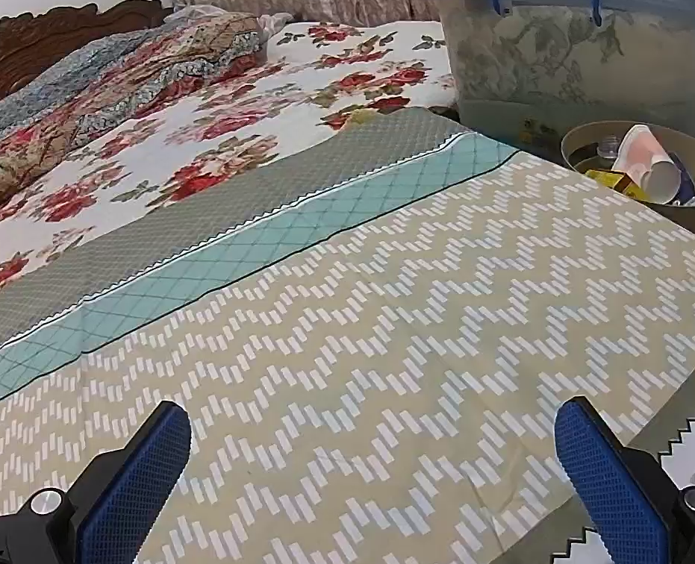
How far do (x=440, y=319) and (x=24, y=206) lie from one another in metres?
1.16

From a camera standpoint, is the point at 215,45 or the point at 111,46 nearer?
the point at 215,45

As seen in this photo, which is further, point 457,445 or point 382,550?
point 457,445

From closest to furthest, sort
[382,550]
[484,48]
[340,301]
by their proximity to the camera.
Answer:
[382,550] < [340,301] < [484,48]

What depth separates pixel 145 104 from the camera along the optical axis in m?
1.32

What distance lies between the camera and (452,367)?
25.3cm

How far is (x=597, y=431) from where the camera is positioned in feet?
0.29

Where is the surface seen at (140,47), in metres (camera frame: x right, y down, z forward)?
(-0.915, -1.014, 1.667)

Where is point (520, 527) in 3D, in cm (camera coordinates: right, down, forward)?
(7.6, 11.0, 17.3)

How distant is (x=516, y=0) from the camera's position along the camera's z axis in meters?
0.49

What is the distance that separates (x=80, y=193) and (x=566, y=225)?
3.161 ft

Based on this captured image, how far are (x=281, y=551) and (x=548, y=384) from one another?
16.3 cm

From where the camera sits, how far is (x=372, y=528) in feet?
0.62

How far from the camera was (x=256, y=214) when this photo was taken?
1.479ft

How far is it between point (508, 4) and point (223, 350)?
0.55m

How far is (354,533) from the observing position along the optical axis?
18.9 cm

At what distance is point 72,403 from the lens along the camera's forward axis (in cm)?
28.1

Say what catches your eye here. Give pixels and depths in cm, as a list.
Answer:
- bed [358, 304]: 31.0 cm
